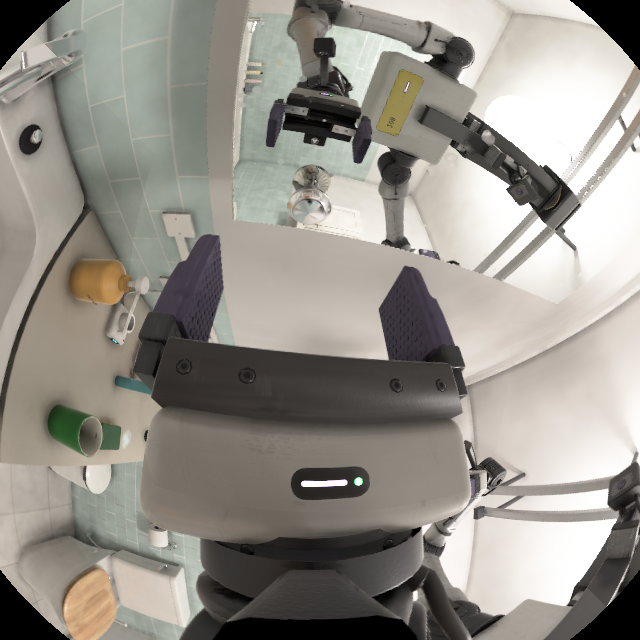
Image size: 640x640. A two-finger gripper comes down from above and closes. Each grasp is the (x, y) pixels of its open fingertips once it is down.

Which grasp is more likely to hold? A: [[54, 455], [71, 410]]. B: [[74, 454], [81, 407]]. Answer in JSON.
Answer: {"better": "B", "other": "slips"}

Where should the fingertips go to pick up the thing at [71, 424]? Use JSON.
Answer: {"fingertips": [[75, 454], [85, 409]]}

